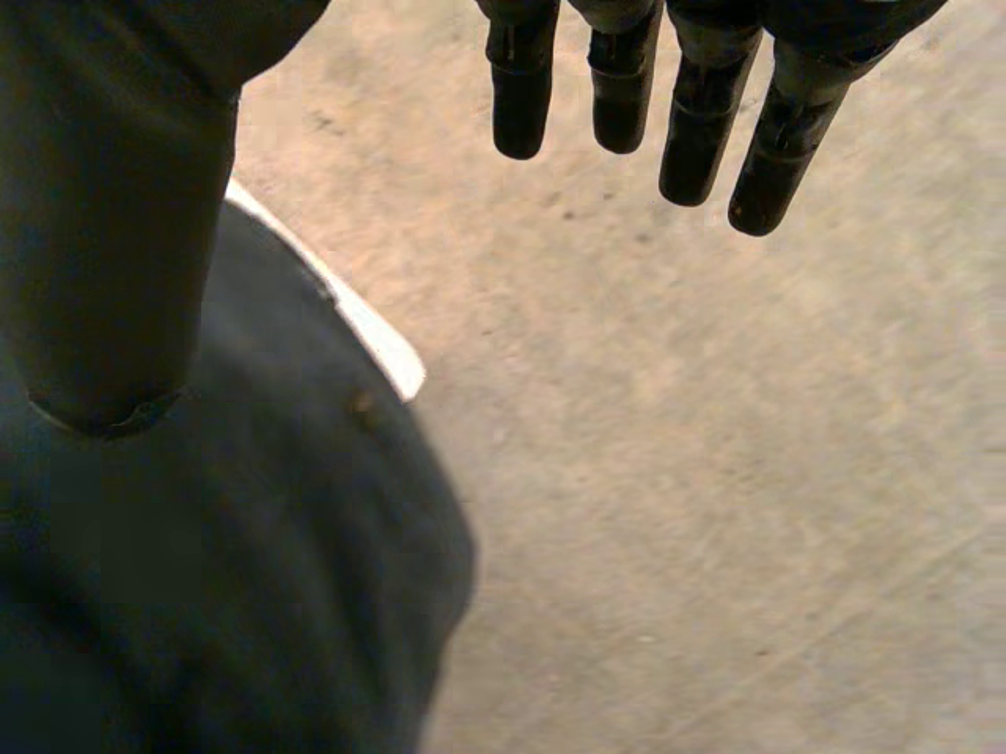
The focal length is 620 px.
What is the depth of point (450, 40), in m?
0.56
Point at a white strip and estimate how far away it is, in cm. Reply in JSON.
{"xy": [393, 352], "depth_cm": 60.5}
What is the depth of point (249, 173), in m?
0.62
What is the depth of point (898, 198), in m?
0.56
